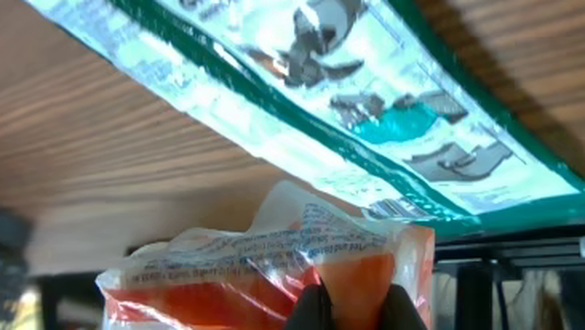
The spot at pixel 237,306: less than 0.05 m from camera? Reply YES or NO.
NO
Work out how far the spot at pixel 473,281 is from the camera's viewpoint. [metres] Digits only.
0.348
I'd like the distance from the camera to the spot at pixel 574,4. [metres] Digits only.
0.155
How much distance lies between the spot at pixel 473,281 and the spot at pixel 429,186, point to point? [metres] Digits only.
0.127
how far away is the spot at pixel 491,266 from the camera in this shot
[metres] Digits only.
0.345
Find the distance between the spot at pixel 429,186 and the camera. [metres] Digits only.
0.256
Between the spot at pixel 365,2 and the spot at pixel 272,269, which is at greater depth?
spot at pixel 365,2
